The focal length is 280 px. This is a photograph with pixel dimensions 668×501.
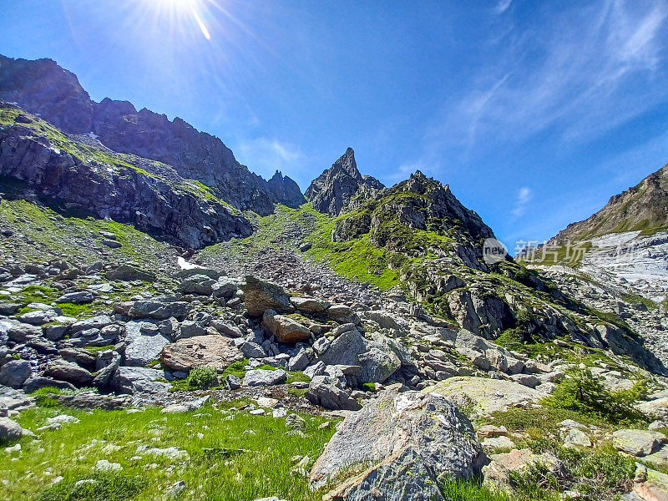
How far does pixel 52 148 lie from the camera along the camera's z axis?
7762 centimetres

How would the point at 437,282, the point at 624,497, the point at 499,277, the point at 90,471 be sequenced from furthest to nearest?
the point at 499,277, the point at 437,282, the point at 90,471, the point at 624,497

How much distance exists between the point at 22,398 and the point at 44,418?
247 cm

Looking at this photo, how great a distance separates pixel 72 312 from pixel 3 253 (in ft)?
96.5

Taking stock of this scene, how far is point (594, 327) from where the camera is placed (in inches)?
2024

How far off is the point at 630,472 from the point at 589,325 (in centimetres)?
6255

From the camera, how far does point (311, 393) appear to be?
1541 cm

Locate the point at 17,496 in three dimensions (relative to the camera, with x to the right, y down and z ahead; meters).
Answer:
(-6.35, 4.94, 5.64)

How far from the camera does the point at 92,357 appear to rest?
16.2m

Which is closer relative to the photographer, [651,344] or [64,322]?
[64,322]

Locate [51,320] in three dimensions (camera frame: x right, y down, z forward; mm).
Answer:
(-19315, 4765, 19203)

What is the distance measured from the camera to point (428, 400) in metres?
8.26

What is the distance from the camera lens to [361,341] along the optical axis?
2205 centimetres

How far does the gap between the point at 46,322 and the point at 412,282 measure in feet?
175

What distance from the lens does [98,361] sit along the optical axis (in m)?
16.1

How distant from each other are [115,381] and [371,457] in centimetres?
1539

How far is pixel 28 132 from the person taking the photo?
7694 cm

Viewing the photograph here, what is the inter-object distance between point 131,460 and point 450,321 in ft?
150

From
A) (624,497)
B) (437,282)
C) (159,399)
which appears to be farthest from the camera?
(437,282)

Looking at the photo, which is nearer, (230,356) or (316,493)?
(316,493)

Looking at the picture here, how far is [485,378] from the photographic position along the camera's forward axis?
21266 mm

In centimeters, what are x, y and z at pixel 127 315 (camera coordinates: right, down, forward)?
(-1678, 525, 2281)

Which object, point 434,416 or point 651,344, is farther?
point 651,344
